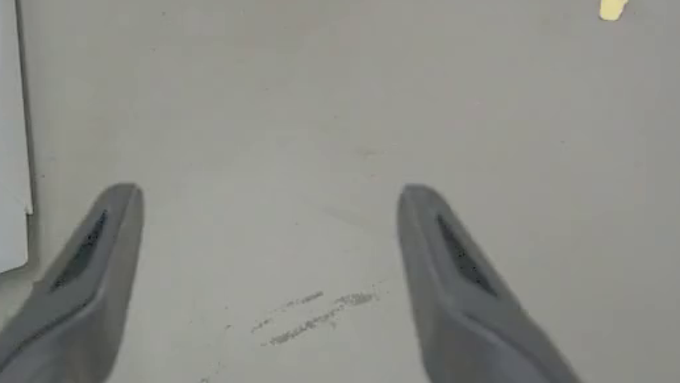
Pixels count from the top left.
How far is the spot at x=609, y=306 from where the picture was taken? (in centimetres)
Approximately 44.0 centimetres
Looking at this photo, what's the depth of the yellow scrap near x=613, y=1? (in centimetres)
Approximately 56.4 centimetres
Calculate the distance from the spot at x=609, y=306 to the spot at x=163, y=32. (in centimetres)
Approximately 42.3 centimetres
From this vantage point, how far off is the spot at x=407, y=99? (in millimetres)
Approximately 527 millimetres
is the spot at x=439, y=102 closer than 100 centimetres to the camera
Yes
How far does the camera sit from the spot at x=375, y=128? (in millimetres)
Approximately 515 millimetres
